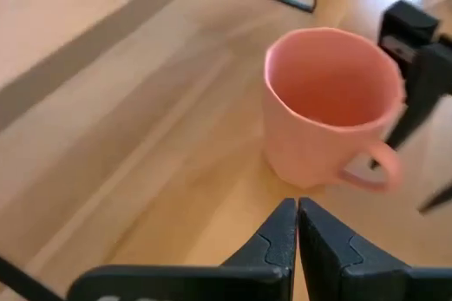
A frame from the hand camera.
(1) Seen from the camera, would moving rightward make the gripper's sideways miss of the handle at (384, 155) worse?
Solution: No
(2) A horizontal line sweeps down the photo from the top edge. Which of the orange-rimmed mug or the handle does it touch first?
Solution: The orange-rimmed mug
